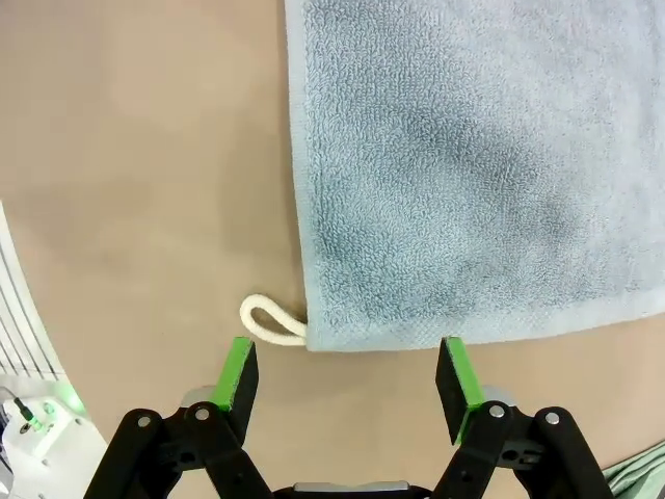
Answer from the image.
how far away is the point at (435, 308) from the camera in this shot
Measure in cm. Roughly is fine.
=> Roughly 16 centimetres.
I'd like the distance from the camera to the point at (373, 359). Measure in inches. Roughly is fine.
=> The camera is 7 inches from the point at (373, 359).
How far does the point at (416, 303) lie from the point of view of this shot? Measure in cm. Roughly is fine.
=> The depth is 16 centimetres.
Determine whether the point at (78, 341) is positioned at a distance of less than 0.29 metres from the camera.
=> Yep.
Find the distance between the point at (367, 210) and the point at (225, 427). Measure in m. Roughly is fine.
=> Around 0.09 metres, point to point.
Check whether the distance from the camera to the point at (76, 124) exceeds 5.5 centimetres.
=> Yep.
